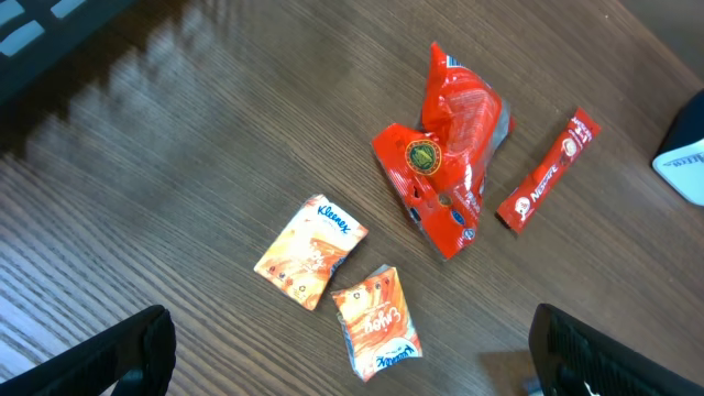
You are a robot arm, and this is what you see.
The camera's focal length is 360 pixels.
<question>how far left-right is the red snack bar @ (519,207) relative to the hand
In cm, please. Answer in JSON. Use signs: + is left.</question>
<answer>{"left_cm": -15.3}</answer>
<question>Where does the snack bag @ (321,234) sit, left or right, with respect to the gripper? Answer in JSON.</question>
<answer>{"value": "left"}</answer>
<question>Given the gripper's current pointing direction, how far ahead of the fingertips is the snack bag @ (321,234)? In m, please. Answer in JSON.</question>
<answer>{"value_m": 0.149}</answer>
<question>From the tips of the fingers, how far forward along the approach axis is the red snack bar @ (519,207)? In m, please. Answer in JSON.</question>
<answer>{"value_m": 0.218}</answer>
